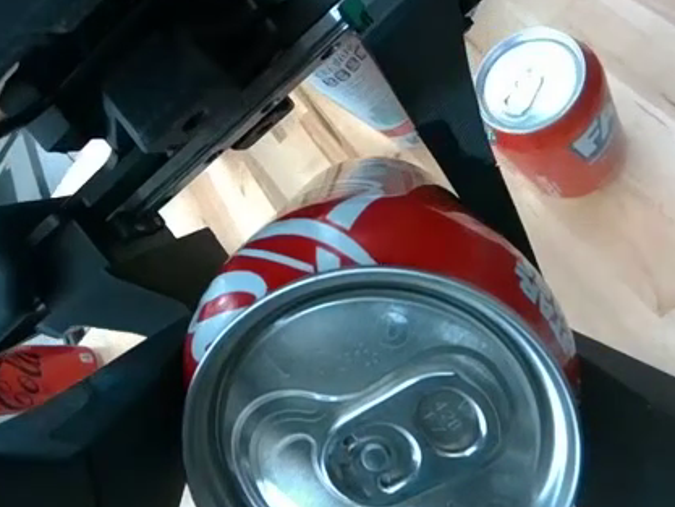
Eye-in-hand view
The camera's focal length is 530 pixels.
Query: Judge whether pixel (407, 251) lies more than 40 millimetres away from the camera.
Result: Yes
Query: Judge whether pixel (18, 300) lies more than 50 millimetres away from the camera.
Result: Yes
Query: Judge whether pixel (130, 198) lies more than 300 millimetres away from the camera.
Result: No
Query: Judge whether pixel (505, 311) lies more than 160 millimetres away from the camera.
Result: No
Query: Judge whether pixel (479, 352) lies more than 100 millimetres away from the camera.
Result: No
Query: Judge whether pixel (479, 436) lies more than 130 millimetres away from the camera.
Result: No
